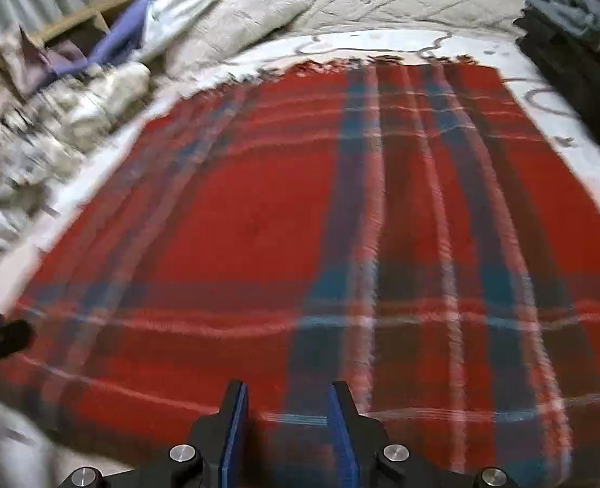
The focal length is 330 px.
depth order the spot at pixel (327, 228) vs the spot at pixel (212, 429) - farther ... The spot at pixel (327, 228)
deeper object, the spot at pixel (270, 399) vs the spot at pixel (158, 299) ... The spot at pixel (158, 299)
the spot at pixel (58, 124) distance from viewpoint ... 44 cm
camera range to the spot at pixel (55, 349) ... 18 cm
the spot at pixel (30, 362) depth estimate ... 18 cm
